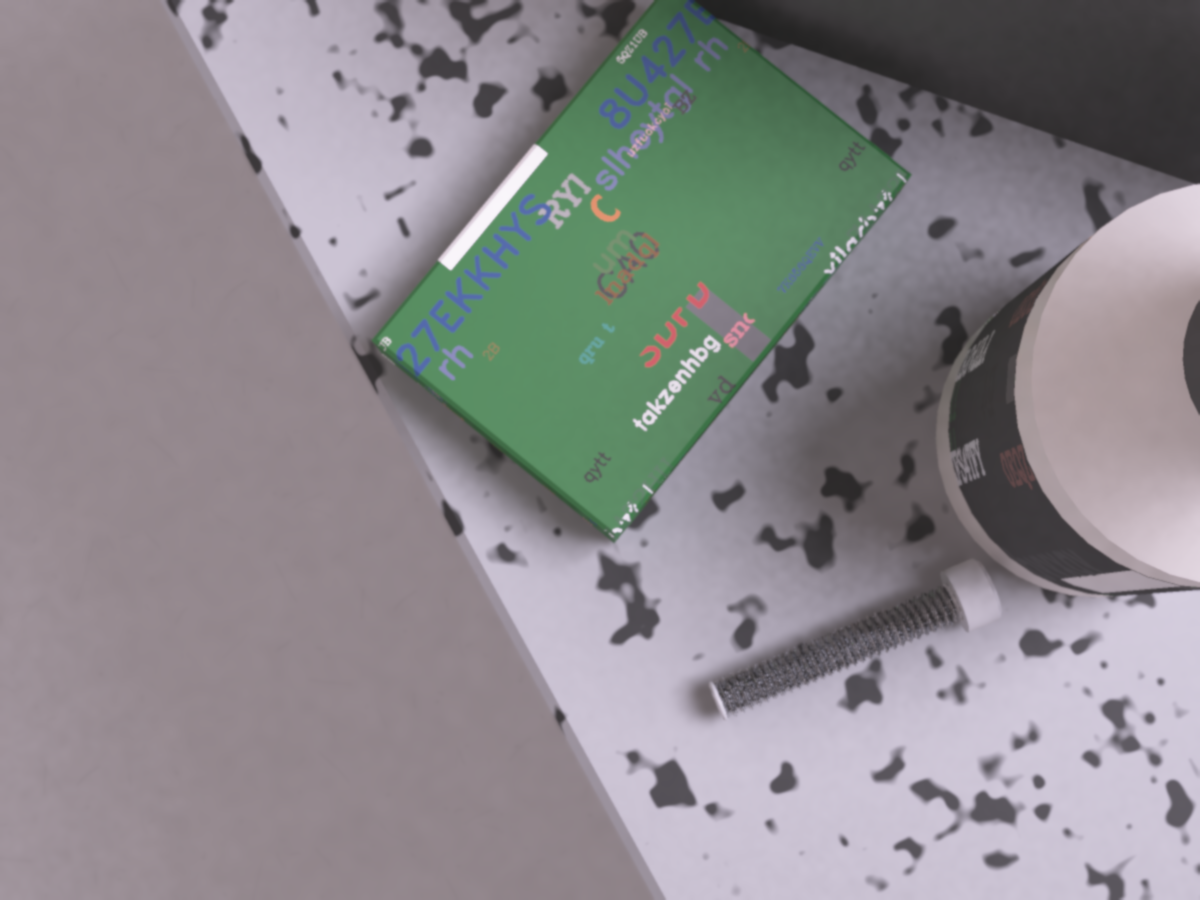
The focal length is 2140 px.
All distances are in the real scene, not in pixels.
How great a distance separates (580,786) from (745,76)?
0.79m

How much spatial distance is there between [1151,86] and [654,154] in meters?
0.09

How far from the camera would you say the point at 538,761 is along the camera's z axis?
44.85 inches

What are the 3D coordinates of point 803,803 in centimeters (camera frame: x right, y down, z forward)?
(3.8, 6.6, 40.1)

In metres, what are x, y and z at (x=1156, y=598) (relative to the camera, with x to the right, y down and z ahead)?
(0.105, 0.028, 0.404)

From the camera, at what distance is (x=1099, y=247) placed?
1.039 feet

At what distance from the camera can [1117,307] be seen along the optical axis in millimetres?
307

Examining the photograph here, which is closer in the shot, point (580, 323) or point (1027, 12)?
point (1027, 12)

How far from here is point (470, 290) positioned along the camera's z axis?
387 millimetres

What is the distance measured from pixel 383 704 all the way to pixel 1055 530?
0.83 metres

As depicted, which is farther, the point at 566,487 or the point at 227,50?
the point at 227,50

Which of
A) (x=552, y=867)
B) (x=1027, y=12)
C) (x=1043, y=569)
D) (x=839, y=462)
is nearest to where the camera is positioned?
(x=1027, y=12)

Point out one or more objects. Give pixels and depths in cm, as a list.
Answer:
- bolt [868,638]: 39.5 cm

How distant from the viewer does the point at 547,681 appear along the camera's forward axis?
403 mm

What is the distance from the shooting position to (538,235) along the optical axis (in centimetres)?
38.8

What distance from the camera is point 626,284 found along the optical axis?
0.39 m

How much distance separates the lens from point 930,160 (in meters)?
0.41

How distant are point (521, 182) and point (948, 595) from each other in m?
0.11
